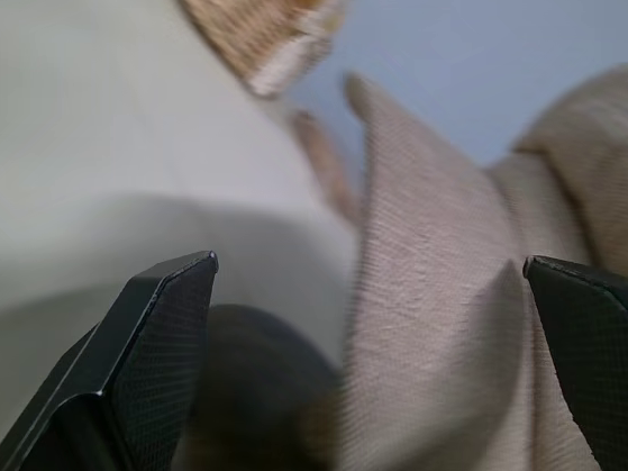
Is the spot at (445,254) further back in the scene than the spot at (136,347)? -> Yes.
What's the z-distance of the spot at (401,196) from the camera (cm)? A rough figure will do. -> 9
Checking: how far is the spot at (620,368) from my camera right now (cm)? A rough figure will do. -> 7
